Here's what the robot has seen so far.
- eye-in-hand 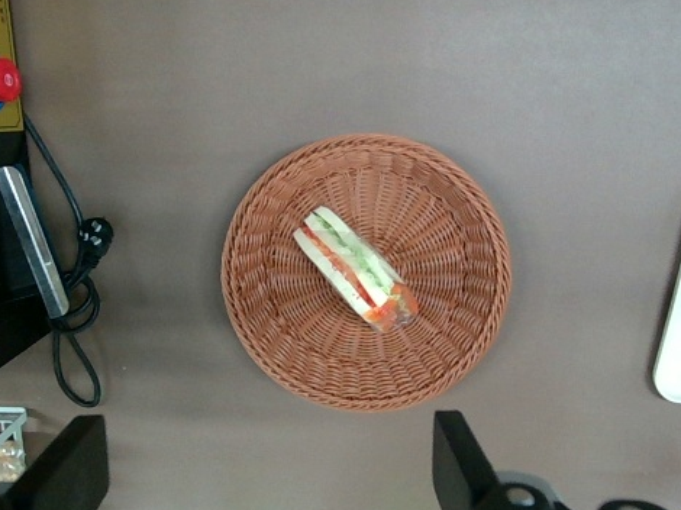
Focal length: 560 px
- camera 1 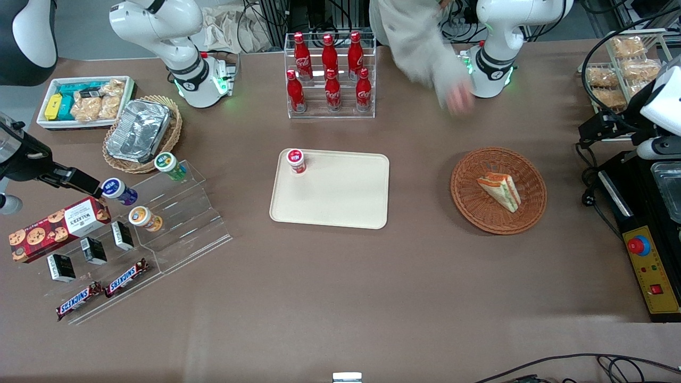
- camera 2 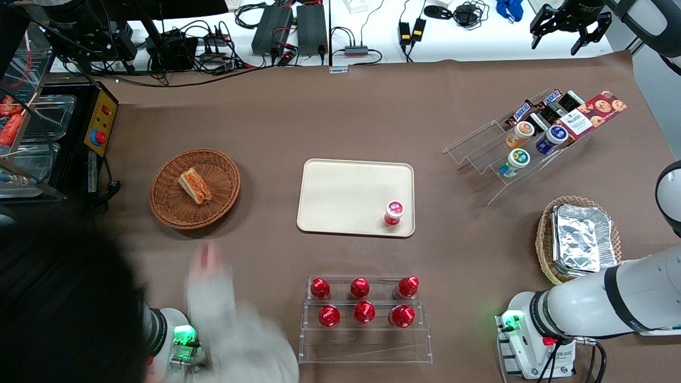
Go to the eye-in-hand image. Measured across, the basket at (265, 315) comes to 29.5 cm.
